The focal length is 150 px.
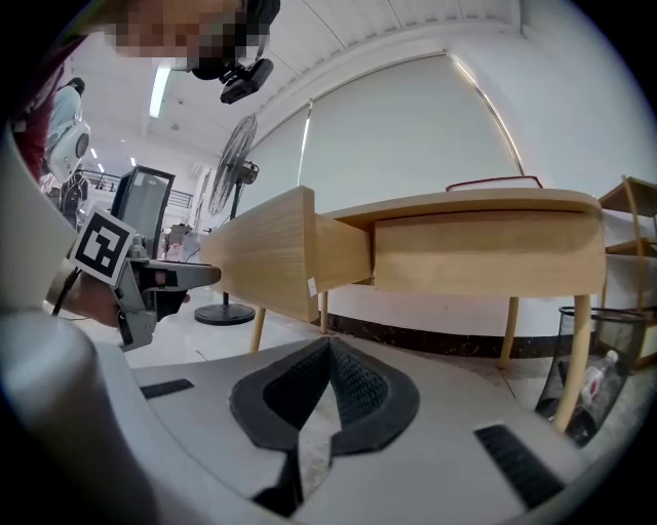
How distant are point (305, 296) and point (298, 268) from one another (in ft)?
0.080

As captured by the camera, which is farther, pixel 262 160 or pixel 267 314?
pixel 262 160

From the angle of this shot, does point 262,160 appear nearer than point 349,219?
No

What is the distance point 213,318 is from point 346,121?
1.891m

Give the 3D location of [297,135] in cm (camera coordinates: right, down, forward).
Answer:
(-39.7, -154.6, 159.2)

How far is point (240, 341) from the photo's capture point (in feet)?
1.989

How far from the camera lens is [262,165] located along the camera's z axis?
79.10 inches

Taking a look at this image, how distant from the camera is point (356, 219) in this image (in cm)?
26.0

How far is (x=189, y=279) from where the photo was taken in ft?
0.503

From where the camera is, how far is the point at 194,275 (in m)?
0.159

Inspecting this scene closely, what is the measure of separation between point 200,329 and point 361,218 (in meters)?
0.926

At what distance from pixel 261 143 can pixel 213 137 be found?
1.324 m

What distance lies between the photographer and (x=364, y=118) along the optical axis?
1060 mm

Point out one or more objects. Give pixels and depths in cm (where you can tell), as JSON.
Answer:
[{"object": "drawer", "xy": [267, 255], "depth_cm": 15.1}, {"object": "wire bin", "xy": [605, 359]}, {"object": "table", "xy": [481, 247]}]

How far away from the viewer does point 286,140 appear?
1.709 metres

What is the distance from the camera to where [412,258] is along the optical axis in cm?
21.9

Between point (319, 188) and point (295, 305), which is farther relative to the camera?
point (319, 188)

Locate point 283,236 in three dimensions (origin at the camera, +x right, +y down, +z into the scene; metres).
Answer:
(-0.041, -0.022, 0.135)
